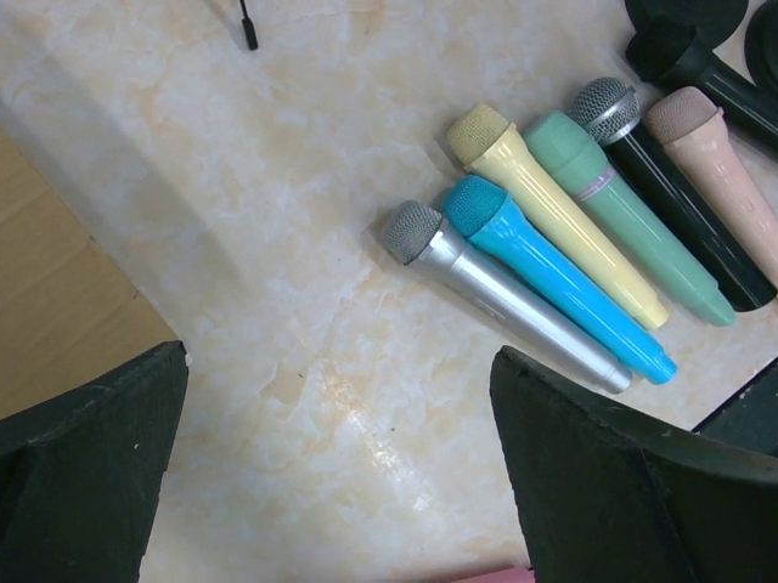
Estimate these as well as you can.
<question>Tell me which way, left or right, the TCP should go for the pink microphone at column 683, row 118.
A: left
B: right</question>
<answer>B</answer>
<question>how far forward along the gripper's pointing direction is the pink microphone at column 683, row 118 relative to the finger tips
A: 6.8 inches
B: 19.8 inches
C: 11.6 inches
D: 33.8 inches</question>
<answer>C</answer>
